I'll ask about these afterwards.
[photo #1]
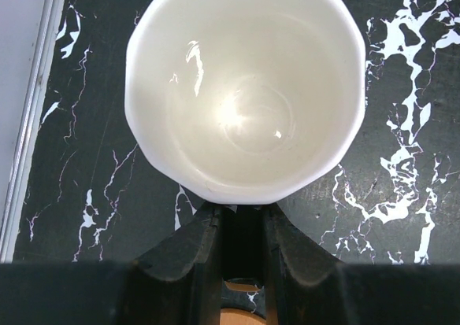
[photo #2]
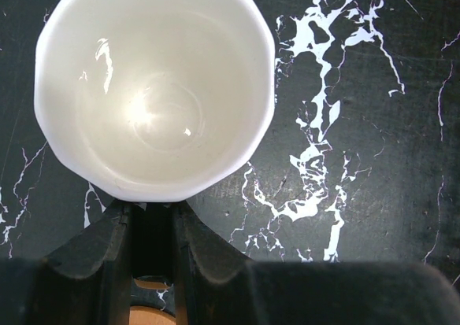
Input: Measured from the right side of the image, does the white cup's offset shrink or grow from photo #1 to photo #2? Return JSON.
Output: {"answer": "grow"}
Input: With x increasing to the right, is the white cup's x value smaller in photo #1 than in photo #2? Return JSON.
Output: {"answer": "no"}
